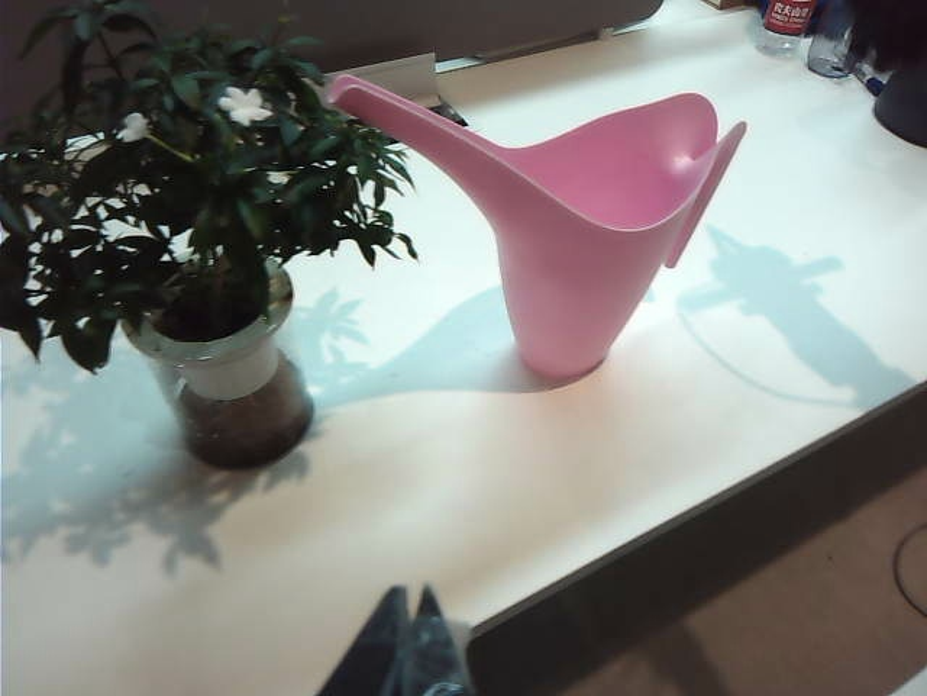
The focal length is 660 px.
- side offset the plant near <171, 209>: 0.134 metres to the left
